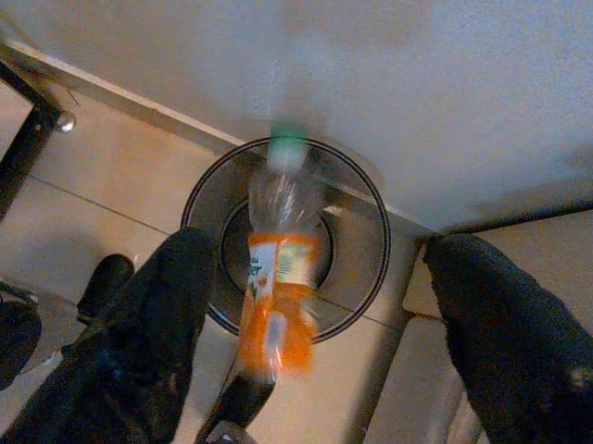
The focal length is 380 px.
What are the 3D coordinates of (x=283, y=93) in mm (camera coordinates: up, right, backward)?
(125, -9, -377)

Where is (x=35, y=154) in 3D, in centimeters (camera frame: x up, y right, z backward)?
(10.7, -42.7, -62.7)

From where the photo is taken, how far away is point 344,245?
637 millimetres

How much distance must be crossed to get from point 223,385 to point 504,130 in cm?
57.0

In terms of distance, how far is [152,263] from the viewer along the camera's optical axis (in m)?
0.078

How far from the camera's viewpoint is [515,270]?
0.077 m

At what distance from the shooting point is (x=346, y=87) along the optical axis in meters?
0.326

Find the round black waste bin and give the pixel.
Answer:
[371, 231]

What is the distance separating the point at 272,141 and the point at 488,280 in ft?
1.291

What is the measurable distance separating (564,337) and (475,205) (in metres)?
0.422

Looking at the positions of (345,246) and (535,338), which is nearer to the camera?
(535,338)

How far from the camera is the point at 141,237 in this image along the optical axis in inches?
24.74

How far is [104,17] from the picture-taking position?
37.5 cm

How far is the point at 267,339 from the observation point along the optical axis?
1.026ft

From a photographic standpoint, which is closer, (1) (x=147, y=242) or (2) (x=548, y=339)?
(2) (x=548, y=339)

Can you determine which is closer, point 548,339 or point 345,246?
point 548,339

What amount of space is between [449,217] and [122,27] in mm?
456

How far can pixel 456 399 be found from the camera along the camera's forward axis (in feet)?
1.476

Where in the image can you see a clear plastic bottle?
[275,270]
